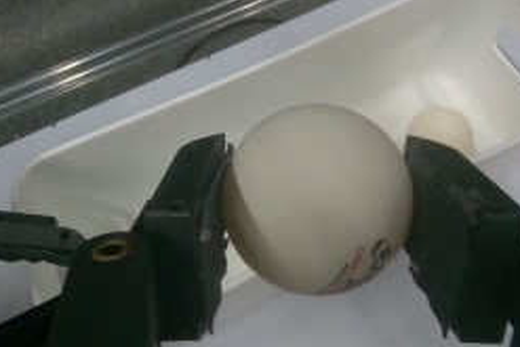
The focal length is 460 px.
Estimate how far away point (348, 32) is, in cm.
23.9
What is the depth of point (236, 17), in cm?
121.8
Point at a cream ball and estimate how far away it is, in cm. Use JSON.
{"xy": [441, 125], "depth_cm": 27.0}
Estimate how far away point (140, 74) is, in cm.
118.3
